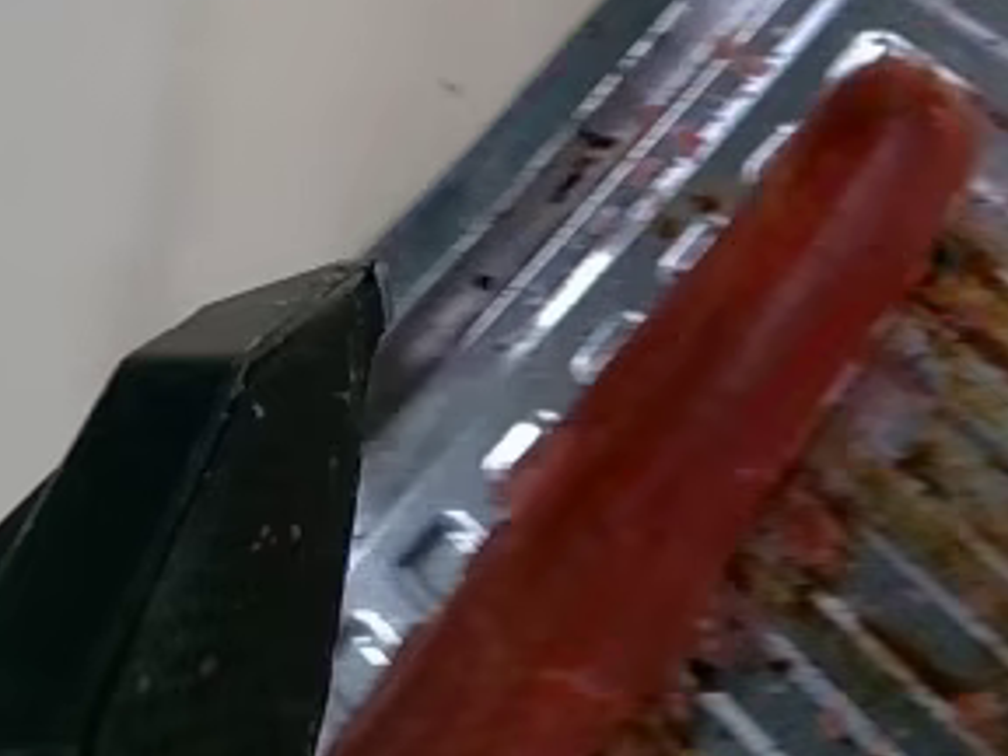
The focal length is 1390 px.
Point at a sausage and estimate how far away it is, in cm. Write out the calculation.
Location: (631, 488)
Endpoints: (512, 484), (707, 614)
Size in the image = sqrt((707 - 512)^2 + (614 - 484)^2) = 234 px
Real size ≈ 2.3 cm
Depth = focal length * real size / size in the image = 1390 * 2.3 / 234 = 13.7 cm
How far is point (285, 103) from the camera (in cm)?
18.1
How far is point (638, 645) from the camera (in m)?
0.13
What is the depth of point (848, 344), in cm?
13.7
